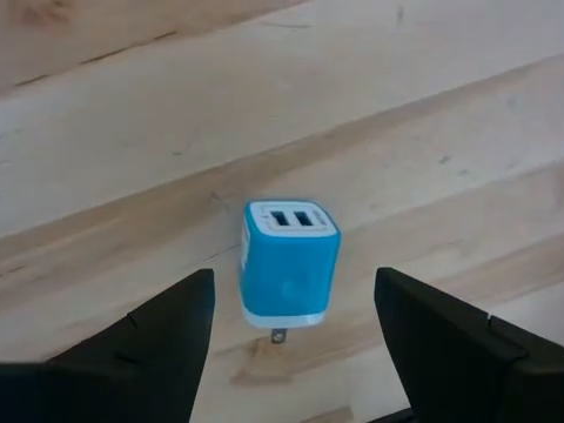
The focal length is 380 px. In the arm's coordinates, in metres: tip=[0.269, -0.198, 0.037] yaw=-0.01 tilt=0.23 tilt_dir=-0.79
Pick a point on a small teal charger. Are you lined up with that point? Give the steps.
Small teal charger: pixel (291, 234)
Spot straight below the gripper: (287, 254)
Error right in the picture ≈ 0.001 m
Error up in the picture ≈ 0.006 m
Picture right, in the arm's axes = (cos(yaw), sin(yaw)) = (cos(-0.01), sin(-0.01)) = (1.000, -0.010)
Picture up, in the arm's axes = (-sin(yaw), cos(yaw)) = (0.010, 1.000)
Move = error right × picture right + error up × picture up = 0.001 × (1.000, -0.010) + 0.006 × (0.010, 1.000) = (0.001, 0.006) m
Goal = tip + move = (0.269, -0.198) + (0.001, 0.006) = (0.270, -0.192) m
Length of the move = √(0.001² + 0.006²) = 0.006 m
Lined up (within 0.02 m)? 0.006 < 0.02, so yes
